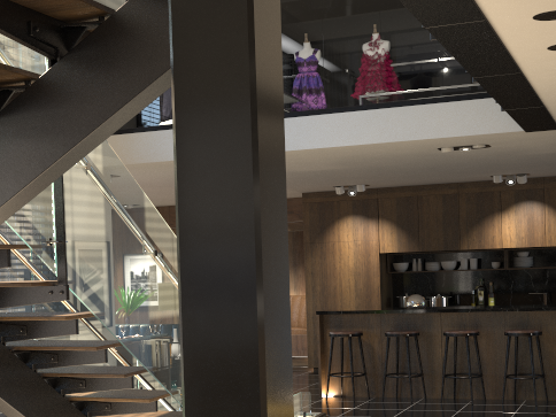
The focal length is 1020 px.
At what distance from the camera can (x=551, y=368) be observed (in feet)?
37.5

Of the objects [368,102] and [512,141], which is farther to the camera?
[368,102]

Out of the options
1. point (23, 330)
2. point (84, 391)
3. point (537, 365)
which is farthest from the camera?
point (537, 365)

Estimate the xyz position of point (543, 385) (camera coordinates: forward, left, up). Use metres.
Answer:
(11.33, -2.90, -1.94)

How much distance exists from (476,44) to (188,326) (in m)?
3.83

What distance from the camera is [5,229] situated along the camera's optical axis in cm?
627

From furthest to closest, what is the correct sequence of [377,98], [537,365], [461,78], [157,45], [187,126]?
[461,78] → [377,98] → [537,365] → [157,45] → [187,126]

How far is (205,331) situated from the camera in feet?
6.50

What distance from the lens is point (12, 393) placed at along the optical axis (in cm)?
526

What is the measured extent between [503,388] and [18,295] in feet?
24.7

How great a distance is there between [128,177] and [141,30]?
2.52 meters

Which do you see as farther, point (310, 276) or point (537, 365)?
point (310, 276)

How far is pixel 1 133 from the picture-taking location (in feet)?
10.8

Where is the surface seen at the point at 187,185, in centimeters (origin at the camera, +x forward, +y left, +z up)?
(201, 18, 5)

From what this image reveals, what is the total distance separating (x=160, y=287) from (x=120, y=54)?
289 centimetres

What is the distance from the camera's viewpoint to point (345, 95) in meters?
34.1

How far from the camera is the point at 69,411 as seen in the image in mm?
5797

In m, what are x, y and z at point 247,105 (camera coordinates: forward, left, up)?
(1.97, 0.06, 0.20)

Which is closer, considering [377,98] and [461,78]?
[377,98]

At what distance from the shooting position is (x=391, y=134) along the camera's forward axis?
9.66m

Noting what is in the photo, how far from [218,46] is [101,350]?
361cm

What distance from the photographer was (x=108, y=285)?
5.29 metres

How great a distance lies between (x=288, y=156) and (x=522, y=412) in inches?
139
